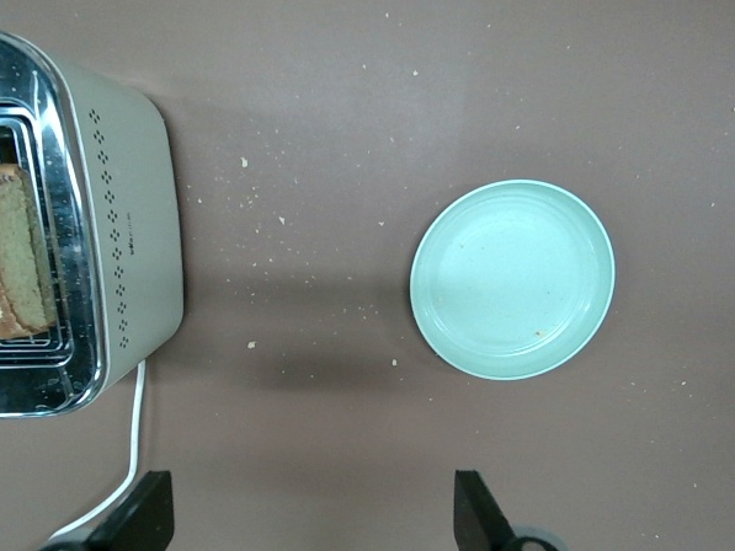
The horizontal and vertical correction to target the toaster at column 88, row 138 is 155 mm to the left and 153 mm up.
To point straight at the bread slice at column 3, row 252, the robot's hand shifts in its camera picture up.
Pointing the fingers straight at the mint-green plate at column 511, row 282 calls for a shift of 178 mm to the right and 53 mm up.
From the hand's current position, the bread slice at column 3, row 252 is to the left.
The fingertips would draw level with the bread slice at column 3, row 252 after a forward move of 105 mm.
